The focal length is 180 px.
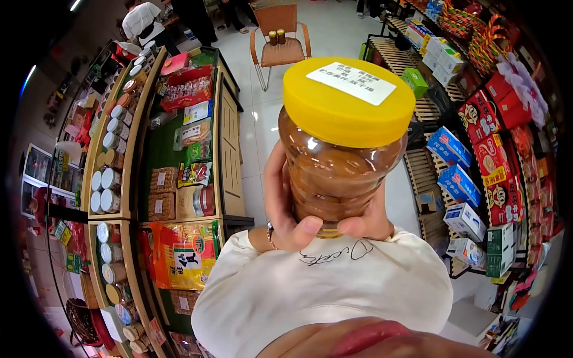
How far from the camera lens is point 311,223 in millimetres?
144

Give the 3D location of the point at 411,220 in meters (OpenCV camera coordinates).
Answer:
(1.164, 0.390, 1.452)

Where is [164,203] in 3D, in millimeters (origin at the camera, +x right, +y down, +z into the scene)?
(-745, 139, 890)

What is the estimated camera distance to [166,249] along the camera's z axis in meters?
0.776

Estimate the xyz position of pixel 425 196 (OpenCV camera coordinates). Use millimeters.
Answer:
(1118, 144, 1222)

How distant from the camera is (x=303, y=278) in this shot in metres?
0.242

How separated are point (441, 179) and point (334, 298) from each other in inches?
51.22

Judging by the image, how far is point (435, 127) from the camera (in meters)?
1.132

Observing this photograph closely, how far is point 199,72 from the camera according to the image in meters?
1.108

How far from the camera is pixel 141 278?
523 millimetres

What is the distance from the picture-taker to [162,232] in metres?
0.801

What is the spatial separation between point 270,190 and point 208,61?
172.0 cm

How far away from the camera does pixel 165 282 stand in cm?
73.7

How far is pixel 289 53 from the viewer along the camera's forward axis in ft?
4.720

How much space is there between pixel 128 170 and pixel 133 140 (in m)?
0.152
